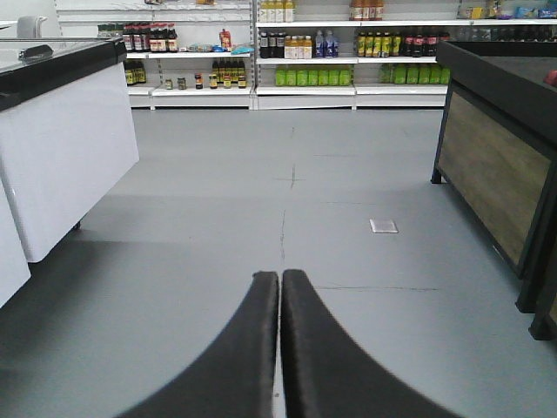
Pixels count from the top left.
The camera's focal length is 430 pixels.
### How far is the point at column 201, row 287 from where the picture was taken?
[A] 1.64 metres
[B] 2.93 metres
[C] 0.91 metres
A

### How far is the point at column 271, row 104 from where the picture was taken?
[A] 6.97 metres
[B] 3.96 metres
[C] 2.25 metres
B

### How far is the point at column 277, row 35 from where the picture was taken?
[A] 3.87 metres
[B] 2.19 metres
A

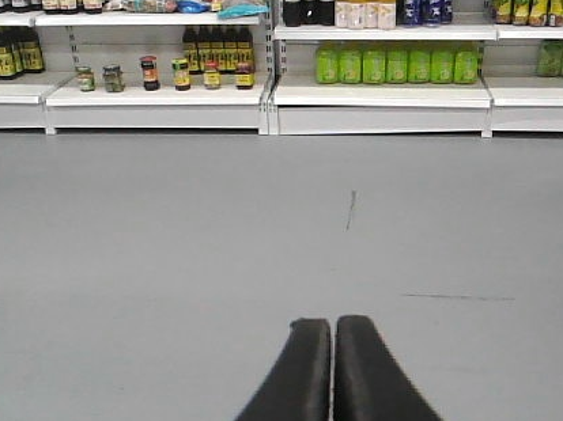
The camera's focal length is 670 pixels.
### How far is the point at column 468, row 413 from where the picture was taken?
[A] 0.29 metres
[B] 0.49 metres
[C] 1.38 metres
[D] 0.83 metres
C

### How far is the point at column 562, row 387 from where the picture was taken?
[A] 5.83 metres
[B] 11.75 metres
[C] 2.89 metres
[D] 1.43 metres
D

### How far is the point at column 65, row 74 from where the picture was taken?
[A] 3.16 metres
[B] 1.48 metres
A

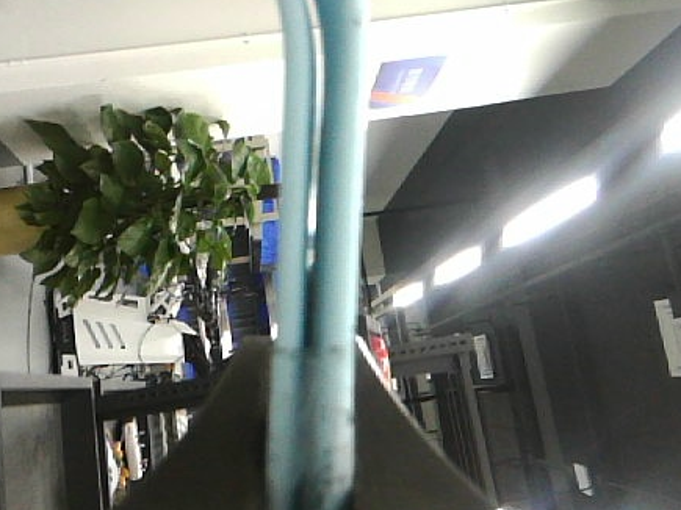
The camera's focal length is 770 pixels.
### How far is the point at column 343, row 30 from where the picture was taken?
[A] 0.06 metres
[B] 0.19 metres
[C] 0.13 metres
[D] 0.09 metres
D

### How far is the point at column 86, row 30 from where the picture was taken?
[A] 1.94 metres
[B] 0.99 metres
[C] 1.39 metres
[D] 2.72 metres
D

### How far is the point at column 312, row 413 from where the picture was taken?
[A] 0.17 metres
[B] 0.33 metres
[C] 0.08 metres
C

